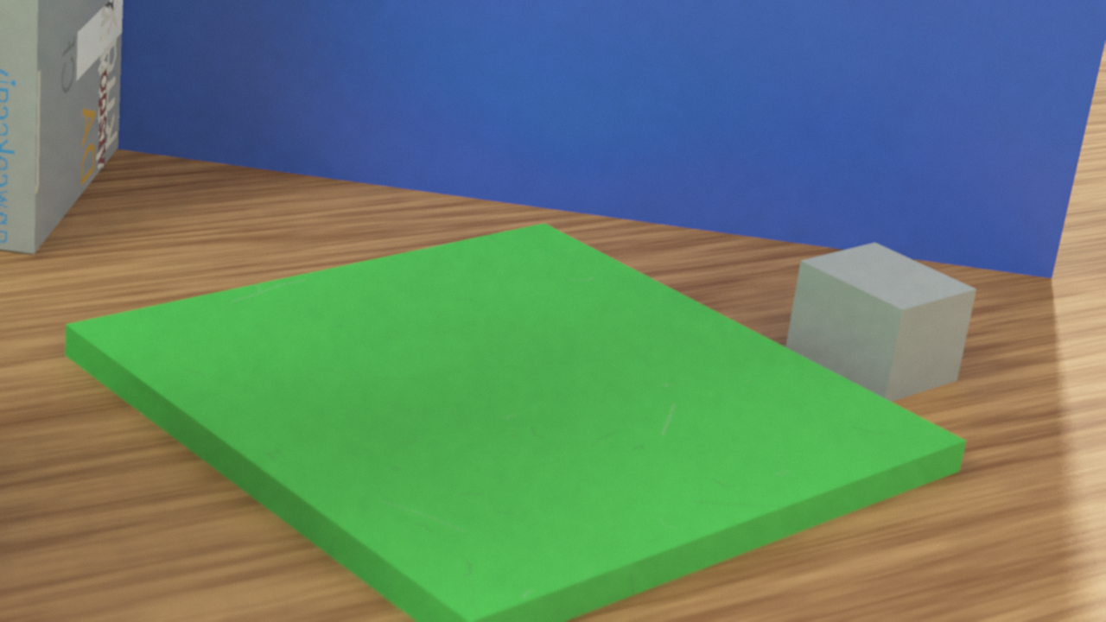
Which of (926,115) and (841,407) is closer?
(841,407)

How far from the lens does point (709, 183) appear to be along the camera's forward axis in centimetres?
42.2

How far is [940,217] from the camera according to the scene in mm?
420

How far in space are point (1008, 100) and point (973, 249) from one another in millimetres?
32

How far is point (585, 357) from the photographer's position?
0.348 metres

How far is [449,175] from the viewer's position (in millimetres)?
426

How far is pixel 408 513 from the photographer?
292mm

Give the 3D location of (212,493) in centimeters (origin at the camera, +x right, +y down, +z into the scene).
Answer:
(-5.0, 2.7, 30.2)

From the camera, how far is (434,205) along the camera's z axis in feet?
1.384

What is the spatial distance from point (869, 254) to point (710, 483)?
79mm

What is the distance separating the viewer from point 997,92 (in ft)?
1.341

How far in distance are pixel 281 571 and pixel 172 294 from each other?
0.313 ft

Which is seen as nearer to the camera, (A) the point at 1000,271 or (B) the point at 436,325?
(B) the point at 436,325

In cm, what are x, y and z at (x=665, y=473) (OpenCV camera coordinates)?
(1.7, 2.5, 31.2)

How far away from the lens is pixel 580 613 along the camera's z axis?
0.283m

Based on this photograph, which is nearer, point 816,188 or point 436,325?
point 436,325

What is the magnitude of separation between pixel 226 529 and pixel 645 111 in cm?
15.7
